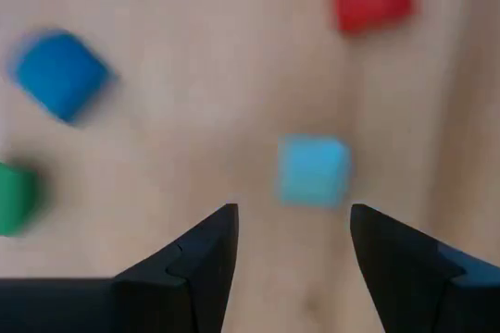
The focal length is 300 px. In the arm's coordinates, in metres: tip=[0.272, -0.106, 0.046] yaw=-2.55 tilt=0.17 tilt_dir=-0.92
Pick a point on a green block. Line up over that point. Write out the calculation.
Green block: at (2, 184)
Spot straight below the gripper: (287, 195)
Offset right in the picture ≈ -0.140 m
Offset up in the picture ≈ 0.005 m
Picture right, in the arm's axes = (cos(yaw), sin(yaw)) = (cos(-2.55), sin(-2.55)) = (-0.830, -0.558)
Picture up, in the arm's axes = (-sin(yaw), cos(yaw)) = (0.558, -0.830)
Move = offset right * picture right + offset up * picture up = -0.140 * (-0.830, -0.558) + 0.005 * (0.558, -0.830) = (0.119, 0.074) m
New position = tip + move = (0.272, -0.106) + (0.119, 0.074) = (0.391, -0.032) m
Distance to move = sqrt(0.119^2 + 0.074^2) = 0.140 m
Lined up to begin with (within 0.02 m)? 0.140 >= 0.02, so no
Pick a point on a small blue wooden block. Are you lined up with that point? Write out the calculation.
Small blue wooden block: at (62, 74)
Spot straight below the gripper: (287, 195)
Offset right in the picture ≈ -0.100 m
Offset up in the picture ≈ 0.057 m
Picture right, in the arm's axes = (cos(yaw), sin(yaw)) = (cos(-2.55), sin(-2.55)) = (-0.830, -0.558)
Picture up, in the arm's axes = (-sin(yaw), cos(yaw)) = (0.558, -0.830)
Move = offset right * picture right + offset up * picture up = -0.100 * (-0.830, -0.558) + 0.057 * (0.558, -0.830) = (0.115, 0.008) m
New position = tip + move = (0.272, -0.106) + (0.115, 0.008) = (0.387, -0.098) m
Distance to move = sqrt(0.115^2 + 0.008^2) = 0.115 m
Lined up (within 0.02 m)? 0.115 >= 0.02, so no
